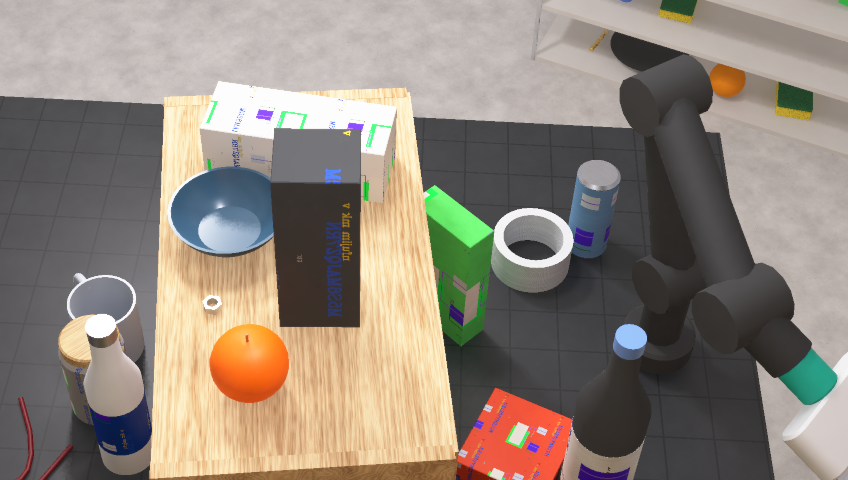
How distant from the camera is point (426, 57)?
9.804ft

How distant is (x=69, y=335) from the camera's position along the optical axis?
4.900 ft

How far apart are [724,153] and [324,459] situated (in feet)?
5.962

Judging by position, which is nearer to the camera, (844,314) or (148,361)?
(148,361)

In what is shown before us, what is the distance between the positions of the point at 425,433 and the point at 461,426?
1.230 ft

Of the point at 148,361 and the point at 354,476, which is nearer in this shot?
the point at 354,476

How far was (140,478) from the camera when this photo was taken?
4.993 ft

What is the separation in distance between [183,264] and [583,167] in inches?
22.25

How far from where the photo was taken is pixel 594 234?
1.722 m

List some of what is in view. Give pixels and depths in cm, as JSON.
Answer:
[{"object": "nut", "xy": [212, 301], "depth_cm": 130.0}, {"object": "box", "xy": [459, 264], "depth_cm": 156.1}]

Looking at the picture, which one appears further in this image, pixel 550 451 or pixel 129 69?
pixel 129 69

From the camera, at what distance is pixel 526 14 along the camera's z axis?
10.168ft

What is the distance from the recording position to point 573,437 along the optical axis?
4.625 ft

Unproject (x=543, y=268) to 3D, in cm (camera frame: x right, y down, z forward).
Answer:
(14.7, 3.5, 168.8)

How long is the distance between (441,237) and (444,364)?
1.040 feet

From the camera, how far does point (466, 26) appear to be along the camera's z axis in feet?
10.050

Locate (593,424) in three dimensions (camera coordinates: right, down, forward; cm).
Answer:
(16.8, 18.3, 136.2)

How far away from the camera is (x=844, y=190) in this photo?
2767 mm
